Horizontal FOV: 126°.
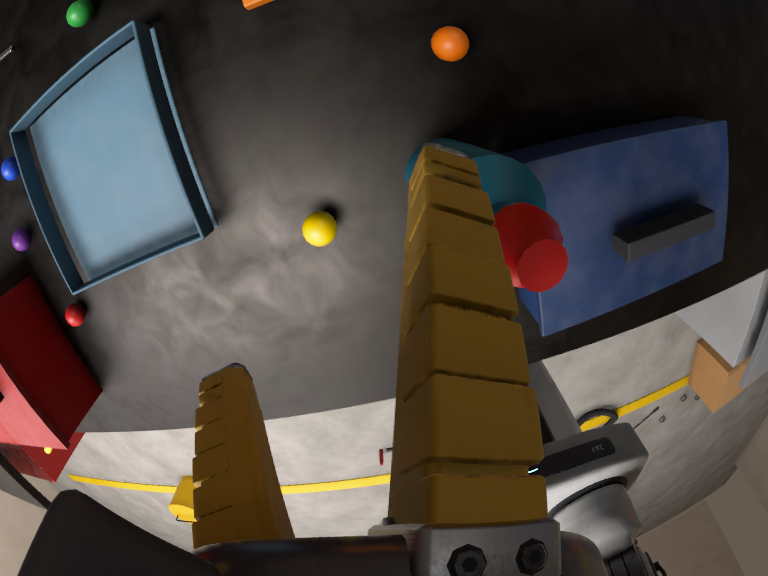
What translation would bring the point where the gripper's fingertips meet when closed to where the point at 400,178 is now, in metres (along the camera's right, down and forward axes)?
(0.017, -0.121, 0.165)

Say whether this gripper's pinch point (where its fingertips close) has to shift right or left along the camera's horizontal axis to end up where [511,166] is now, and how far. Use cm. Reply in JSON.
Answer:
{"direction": "right", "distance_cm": 6.7}

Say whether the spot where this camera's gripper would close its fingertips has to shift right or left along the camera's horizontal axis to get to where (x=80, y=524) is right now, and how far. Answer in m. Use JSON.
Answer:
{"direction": "left", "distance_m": 0.028}

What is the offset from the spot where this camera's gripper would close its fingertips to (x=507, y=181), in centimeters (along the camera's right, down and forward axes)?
(6.3, -7.5, 1.9)

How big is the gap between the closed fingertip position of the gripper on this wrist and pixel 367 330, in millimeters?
241

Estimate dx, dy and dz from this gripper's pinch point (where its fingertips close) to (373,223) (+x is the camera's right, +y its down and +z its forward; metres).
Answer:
(-0.008, -0.083, 0.184)

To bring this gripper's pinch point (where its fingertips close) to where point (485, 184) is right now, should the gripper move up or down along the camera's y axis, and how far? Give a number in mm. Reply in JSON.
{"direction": "up", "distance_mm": 72}

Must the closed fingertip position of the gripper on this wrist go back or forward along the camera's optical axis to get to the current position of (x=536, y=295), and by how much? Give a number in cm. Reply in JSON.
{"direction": "forward", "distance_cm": 15.2}

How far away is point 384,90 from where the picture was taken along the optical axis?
0.875 ft

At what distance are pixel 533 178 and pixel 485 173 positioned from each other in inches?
1.17

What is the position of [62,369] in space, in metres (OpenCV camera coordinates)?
(-0.476, 0.121, 0.351)

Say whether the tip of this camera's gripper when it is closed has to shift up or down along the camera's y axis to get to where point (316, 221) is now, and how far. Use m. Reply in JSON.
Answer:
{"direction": "up", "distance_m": 0.079}

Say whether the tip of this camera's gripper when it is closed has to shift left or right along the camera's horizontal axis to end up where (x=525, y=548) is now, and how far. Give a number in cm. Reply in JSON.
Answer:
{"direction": "right", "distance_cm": 1.8}

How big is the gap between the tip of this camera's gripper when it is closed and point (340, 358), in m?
0.27

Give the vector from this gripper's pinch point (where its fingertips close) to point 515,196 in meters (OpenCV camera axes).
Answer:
(0.066, -0.067, 0.017)

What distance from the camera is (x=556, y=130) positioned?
0.928 feet

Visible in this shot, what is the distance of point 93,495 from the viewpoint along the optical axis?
232.8 centimetres

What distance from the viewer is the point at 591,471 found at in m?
0.38

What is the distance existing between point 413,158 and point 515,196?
5.45 inches

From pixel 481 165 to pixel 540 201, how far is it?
0.126 ft
